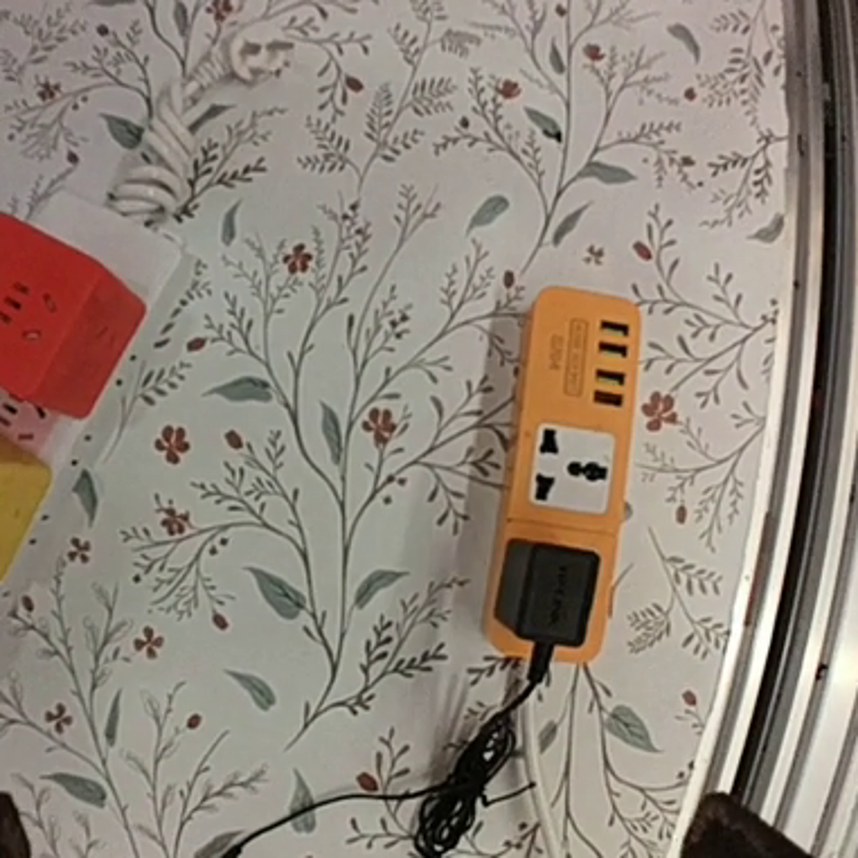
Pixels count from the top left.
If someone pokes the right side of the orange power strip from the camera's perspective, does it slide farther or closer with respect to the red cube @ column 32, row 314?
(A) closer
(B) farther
A

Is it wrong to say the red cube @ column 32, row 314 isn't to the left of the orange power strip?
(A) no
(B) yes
B

